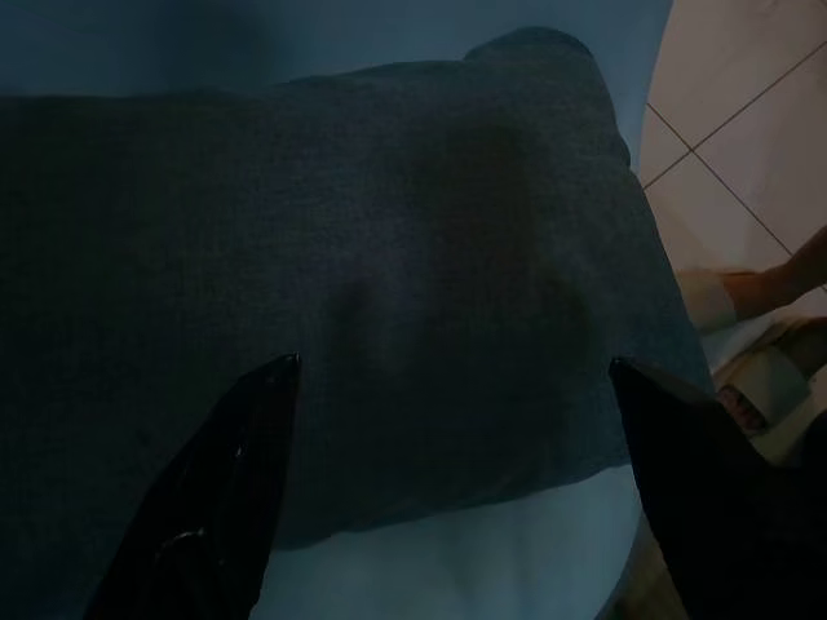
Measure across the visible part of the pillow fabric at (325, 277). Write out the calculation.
Real size: about 19.2 cm
Opposite edges: (300, 80), (359, 528)
Apparent size = sqrt((359 - 300)^2 + (528 - 80)^2) = 452 px
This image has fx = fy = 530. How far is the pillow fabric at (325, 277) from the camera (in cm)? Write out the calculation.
Distance from the camera = focal length * real size / apparent size = 530 * 19.2 / 452 = 22.5 cm
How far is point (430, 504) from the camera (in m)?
0.197
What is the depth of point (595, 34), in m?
0.298
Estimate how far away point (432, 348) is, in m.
0.188
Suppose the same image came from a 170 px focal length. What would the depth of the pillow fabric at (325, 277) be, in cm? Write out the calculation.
Distance from the camera = focal length * real size / apparent size = 170 * 19.2 / 452 = 7.2 cm
